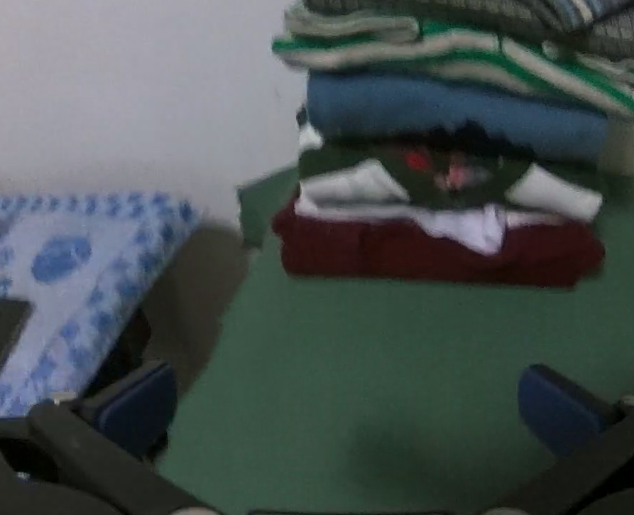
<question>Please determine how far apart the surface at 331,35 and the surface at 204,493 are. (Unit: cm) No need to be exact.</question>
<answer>Straight line: 30 cm.</answer>
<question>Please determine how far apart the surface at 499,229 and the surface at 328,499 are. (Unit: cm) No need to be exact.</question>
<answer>Straight line: 23 cm.</answer>
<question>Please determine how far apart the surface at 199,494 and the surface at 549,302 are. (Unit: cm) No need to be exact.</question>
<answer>Straight line: 30 cm.</answer>
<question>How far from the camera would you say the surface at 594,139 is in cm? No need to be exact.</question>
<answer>Looks like 33 cm.</answer>
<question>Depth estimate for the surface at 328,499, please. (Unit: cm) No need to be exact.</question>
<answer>Roughly 29 cm.</answer>
